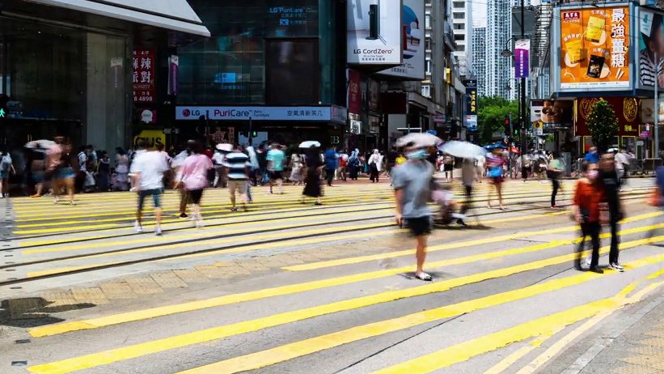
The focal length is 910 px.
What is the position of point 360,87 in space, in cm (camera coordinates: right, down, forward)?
(186, -646, 5911)

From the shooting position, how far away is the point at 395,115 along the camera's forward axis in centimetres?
7710

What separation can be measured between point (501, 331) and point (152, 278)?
196 inches

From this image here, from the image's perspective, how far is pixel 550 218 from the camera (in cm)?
2087

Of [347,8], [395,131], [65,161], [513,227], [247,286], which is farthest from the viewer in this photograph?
[395,131]

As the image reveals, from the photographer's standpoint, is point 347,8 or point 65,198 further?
point 347,8

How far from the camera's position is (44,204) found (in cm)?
2484

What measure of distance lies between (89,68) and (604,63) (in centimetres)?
3387

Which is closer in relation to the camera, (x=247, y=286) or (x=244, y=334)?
(x=244, y=334)

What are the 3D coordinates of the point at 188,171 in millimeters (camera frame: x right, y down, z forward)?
(-2869, -316, 18514)

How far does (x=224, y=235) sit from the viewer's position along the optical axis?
16458mm

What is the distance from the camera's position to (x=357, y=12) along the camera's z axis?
5586 cm

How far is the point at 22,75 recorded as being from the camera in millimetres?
33771

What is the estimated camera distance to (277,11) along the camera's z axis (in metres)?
52.9

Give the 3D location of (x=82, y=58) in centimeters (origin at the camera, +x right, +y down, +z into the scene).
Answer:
(-973, -501, 3630)

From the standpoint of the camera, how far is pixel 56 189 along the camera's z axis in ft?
83.9

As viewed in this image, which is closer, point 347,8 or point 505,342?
point 505,342

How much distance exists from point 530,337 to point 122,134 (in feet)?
104

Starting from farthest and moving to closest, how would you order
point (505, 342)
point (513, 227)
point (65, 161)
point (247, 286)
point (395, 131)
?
point (395, 131), point (65, 161), point (513, 227), point (247, 286), point (505, 342)

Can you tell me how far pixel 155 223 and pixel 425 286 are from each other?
8.67 meters

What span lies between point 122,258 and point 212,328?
511 centimetres

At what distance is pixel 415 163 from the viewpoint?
1192cm

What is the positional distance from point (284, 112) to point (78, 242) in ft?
123
